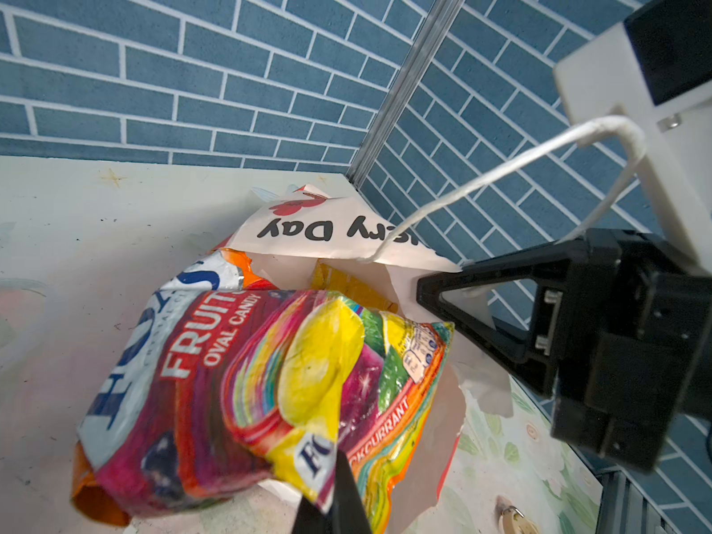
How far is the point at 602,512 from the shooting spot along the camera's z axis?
44.2 centimetres

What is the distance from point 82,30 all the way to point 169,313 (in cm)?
37.5

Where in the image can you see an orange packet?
[330,277]

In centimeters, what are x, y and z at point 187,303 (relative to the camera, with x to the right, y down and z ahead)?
(-7.0, 1.4, 11.6)

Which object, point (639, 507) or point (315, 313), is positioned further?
point (639, 507)

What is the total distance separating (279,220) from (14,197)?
1.013 ft

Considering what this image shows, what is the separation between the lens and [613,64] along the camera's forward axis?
119mm

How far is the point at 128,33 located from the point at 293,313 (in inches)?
16.19

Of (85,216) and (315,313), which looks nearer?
(315,313)

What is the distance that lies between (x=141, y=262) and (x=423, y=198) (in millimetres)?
542

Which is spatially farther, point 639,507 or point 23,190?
point 639,507

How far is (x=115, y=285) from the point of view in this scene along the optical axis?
0.279 metres

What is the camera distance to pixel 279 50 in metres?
0.450

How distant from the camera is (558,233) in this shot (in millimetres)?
527

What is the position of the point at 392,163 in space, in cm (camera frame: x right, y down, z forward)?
(7.8, -21.5, 71.1)

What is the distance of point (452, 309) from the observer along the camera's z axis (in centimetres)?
16.8

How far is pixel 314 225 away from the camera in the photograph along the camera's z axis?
205mm

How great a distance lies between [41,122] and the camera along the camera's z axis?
32.2 cm
